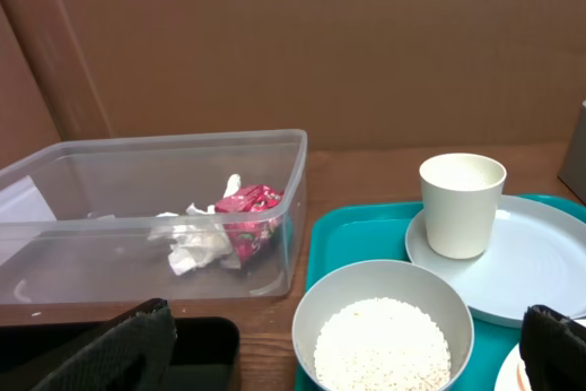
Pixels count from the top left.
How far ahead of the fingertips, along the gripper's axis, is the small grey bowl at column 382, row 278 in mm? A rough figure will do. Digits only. 167
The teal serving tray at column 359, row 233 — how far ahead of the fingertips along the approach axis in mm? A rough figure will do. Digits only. 277
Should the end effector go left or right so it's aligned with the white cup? right
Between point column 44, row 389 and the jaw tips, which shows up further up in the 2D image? the jaw tips
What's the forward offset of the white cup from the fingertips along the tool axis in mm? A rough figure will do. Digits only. 260
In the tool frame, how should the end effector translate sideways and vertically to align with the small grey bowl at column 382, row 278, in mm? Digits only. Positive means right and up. 28, -125
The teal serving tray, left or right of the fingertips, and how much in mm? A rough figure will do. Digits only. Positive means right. 12
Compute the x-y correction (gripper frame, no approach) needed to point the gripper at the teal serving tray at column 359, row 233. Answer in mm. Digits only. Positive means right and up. 12, -153
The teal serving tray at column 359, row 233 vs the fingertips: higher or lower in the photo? higher
